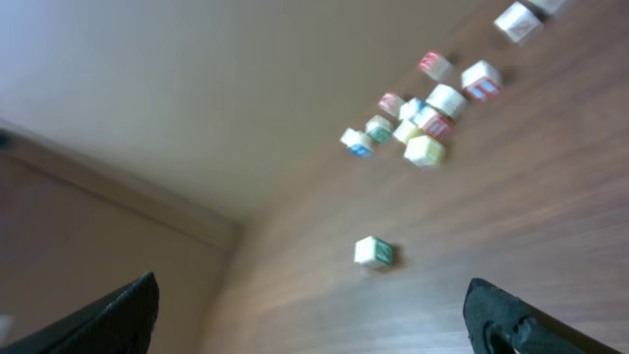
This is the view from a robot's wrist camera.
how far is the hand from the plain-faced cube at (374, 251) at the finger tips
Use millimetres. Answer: 317 mm
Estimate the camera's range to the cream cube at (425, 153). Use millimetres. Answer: 407 mm
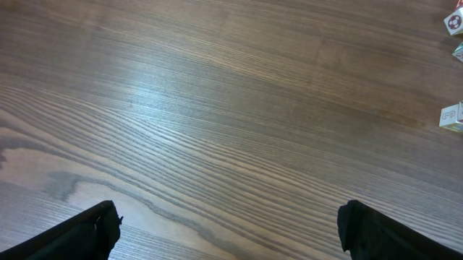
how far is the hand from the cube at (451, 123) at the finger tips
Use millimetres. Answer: 405 mm
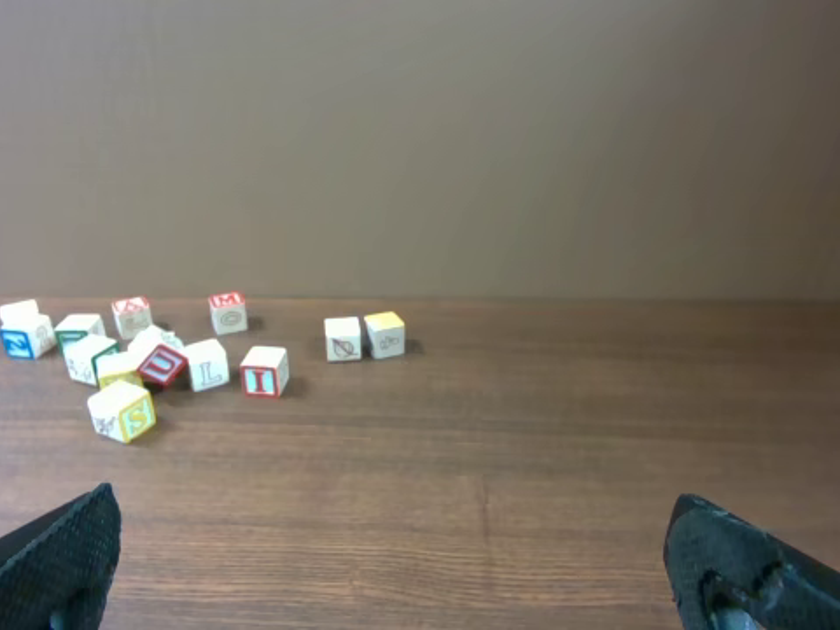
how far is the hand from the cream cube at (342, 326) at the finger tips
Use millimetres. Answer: 414 mm
